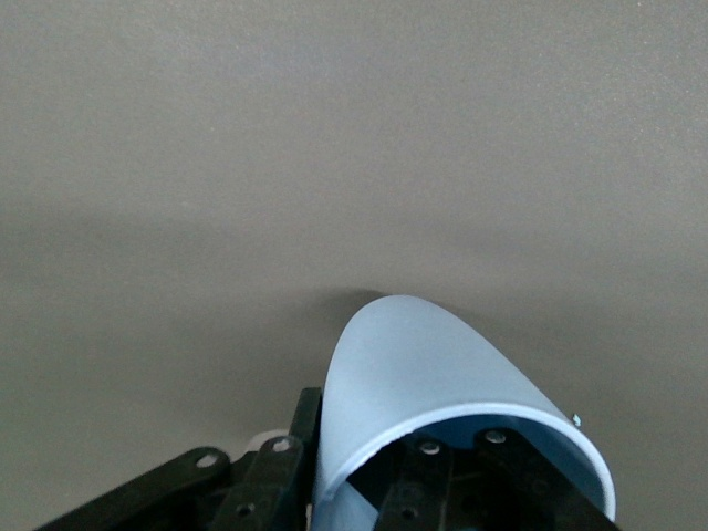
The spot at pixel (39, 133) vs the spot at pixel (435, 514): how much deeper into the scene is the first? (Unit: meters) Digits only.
0.116
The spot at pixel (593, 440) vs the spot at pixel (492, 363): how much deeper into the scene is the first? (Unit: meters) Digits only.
0.110
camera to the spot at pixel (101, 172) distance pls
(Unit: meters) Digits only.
0.210
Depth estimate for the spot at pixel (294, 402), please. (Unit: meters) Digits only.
0.239
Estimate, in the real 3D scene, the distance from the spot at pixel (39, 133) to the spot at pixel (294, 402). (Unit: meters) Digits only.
0.187
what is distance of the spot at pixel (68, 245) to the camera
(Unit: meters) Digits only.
0.220
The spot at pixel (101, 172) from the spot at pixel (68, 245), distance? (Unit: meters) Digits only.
0.044
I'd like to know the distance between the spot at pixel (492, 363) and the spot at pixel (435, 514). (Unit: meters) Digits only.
0.051
